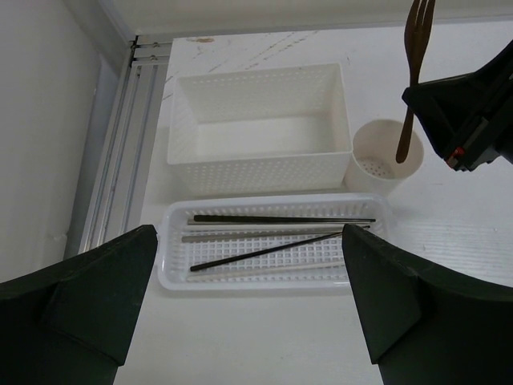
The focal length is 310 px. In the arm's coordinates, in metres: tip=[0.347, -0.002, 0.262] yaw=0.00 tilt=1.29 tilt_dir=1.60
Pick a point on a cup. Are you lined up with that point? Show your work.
Cup: at (374, 135)
Going straight down, the gripper lands at: (273, 286)
Error right in the picture ~ 0.126 m
Error up in the picture ~ 0.167 m
Picture right, in the arm's axes = (cos(yaw), sin(yaw)) = (cos(0.00), sin(0.00)) = (1.000, 0.000)
Picture up, in the arm's axes = (-sin(yaw), cos(yaw)) = (0.000, 1.000)
Move = error right * picture right + error up * picture up = 0.126 * (1.000, 0.000) + 0.167 * (0.000, 1.000) = (0.126, 0.167) m
New position = tip + move = (0.347, -0.002) + (0.126, 0.167) = (0.473, 0.165) m
Length of the move = sqrt(0.126**2 + 0.167**2) = 0.209 m
Lined up (within 0.02 m)? 0.209 >= 0.02, so no
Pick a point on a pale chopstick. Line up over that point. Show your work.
Pale chopstick: at (333, 264)
Going straight down, the gripper lands at: (273, 286)
Error right in the picture ~ 0.071 m
Error up in the picture ~ 0.029 m
Picture right, in the arm's axes = (cos(yaw), sin(yaw)) = (cos(0.00), sin(0.00)) = (1.000, 0.000)
Picture up, in the arm's axes = (-sin(yaw), cos(yaw)) = (0.000, 1.000)
Move = error right * picture right + error up * picture up = 0.071 * (1.000, 0.000) + 0.029 * (0.000, 1.000) = (0.071, 0.029) m
New position = tip + move = (0.347, -0.002) + (0.071, 0.029) = (0.418, 0.027) m
Length of the move = sqrt(0.071**2 + 0.029**2) = 0.077 m
Lined up already (within 0.02 m)? 0.077 >= 0.02, so no
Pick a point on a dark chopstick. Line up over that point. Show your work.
Dark chopstick: at (202, 266)
Going straight down, the gripper lands at: (273, 286)
Error right in the picture ~ -0.089 m
Error up in the picture ~ 0.029 m
Picture right, in the arm's axes = (cos(yaw), sin(yaw)) = (cos(0.00), sin(0.00)) = (1.000, 0.000)
Picture up, in the arm's axes = (-sin(yaw), cos(yaw)) = (0.000, 1.000)
Move = error right * picture right + error up * picture up = -0.089 * (1.000, 0.000) + 0.029 * (0.000, 1.000) = (-0.089, 0.029) m
New position = tip + move = (0.347, -0.002) + (-0.089, 0.029) = (0.258, 0.027) m
Length of the move = sqrt((-0.089)**2 + 0.029**2) = 0.094 m
Lined up already (within 0.02 m)? 0.094 >= 0.02, so no
